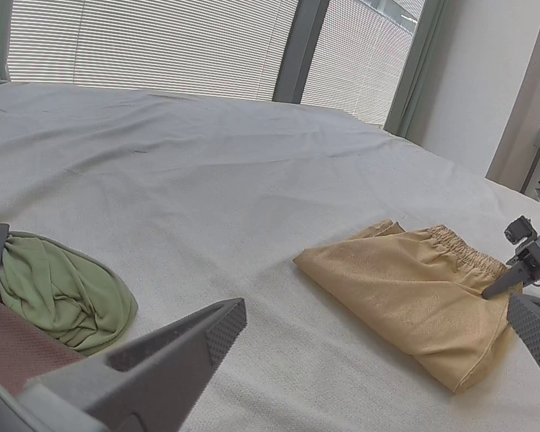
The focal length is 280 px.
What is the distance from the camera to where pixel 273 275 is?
354mm

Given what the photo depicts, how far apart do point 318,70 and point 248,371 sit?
5.310 feet

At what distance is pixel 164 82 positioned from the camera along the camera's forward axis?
117.9 cm

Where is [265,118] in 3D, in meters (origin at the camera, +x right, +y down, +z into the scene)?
(-0.028, -0.355, 1.034)

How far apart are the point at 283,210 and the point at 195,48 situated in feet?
3.46

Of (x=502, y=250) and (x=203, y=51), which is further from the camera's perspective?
(x=203, y=51)

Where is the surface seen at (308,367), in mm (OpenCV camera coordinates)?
(27, 142, 256)

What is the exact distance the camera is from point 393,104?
1.86 meters

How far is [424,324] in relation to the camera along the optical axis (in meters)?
0.25

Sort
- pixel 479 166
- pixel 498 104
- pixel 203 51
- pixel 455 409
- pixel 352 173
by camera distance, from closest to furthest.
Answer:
pixel 455 409, pixel 352 173, pixel 203 51, pixel 498 104, pixel 479 166

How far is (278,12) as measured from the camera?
1.25 meters

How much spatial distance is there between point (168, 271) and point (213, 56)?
120.5cm

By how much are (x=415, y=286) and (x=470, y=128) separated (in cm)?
197.2

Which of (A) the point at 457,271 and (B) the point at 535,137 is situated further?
(B) the point at 535,137

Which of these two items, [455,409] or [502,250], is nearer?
[455,409]

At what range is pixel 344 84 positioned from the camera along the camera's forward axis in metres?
1.67

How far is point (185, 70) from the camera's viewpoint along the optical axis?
3.935ft

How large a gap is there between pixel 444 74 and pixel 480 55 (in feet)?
1.02

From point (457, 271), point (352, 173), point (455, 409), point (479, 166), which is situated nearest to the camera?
point (455, 409)

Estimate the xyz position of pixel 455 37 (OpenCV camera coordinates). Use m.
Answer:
(1.296, -1.312, 1.491)

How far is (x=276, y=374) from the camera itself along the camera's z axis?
24.9cm

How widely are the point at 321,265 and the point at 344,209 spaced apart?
0.21 meters

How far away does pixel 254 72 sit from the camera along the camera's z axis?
1.40m
